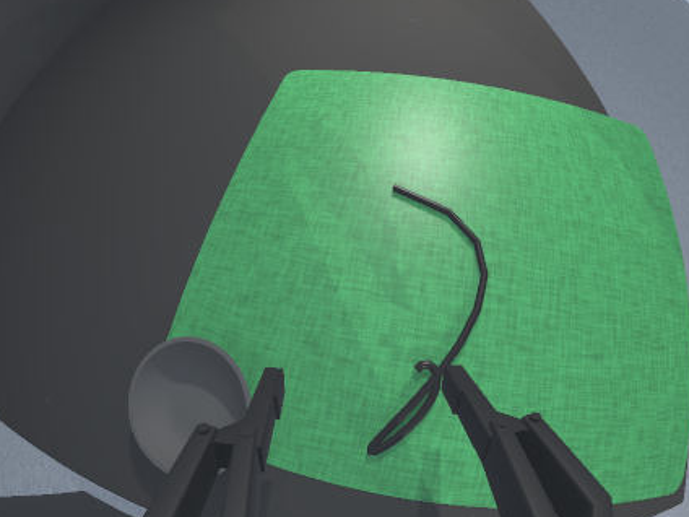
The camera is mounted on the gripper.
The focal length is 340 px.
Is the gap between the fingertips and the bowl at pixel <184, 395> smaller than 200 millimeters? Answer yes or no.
Yes.
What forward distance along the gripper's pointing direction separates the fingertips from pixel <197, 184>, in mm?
137 millimeters.
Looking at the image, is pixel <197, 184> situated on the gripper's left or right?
Left.
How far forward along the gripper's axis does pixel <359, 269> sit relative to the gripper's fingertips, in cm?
7.1 centimeters.
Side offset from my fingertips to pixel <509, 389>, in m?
Right: 0.085 meters.
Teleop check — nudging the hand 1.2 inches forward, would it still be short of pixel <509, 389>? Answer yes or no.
No.
